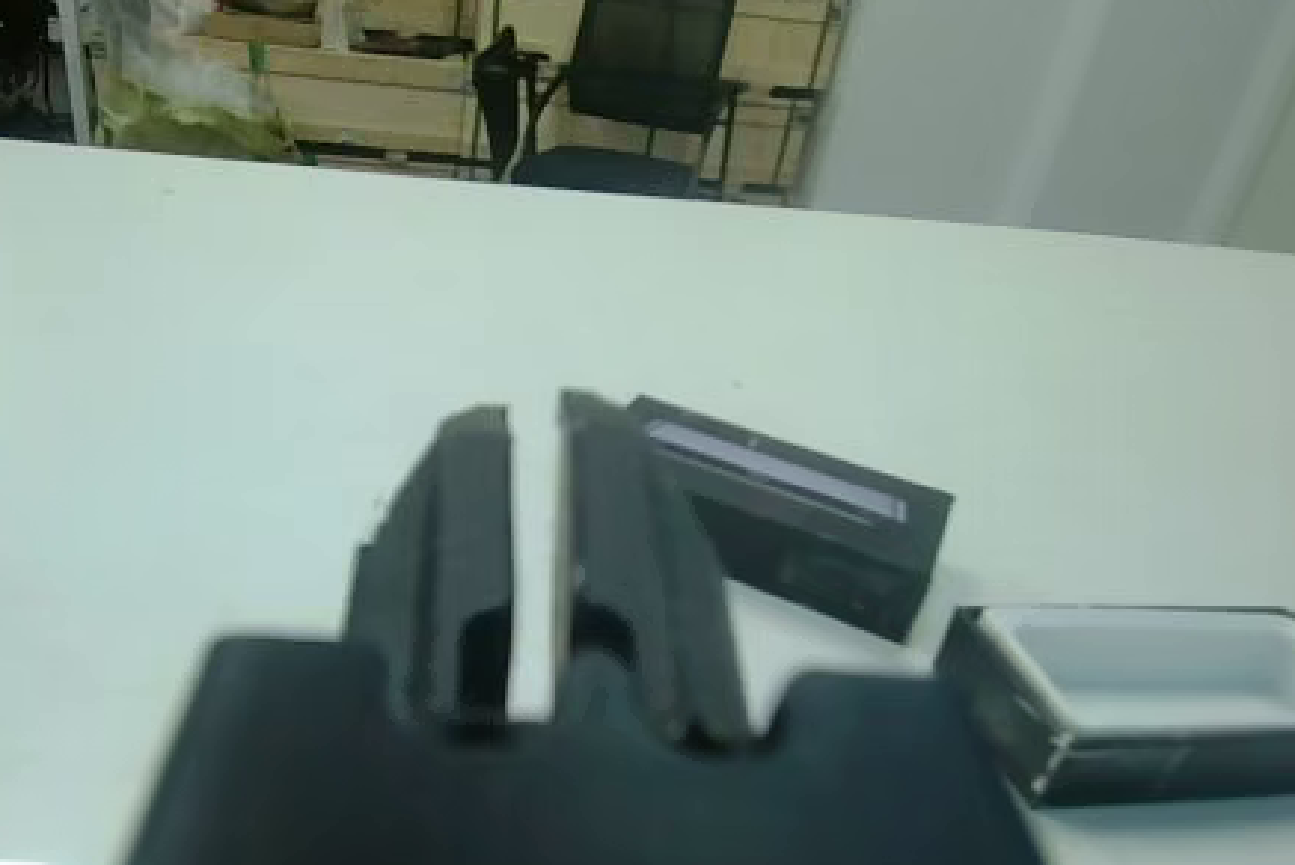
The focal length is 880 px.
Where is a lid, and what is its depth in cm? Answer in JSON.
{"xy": [791, 512], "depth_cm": 26.1}
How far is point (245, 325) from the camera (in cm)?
41.3
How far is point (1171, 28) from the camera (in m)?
2.371
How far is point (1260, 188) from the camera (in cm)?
242.8
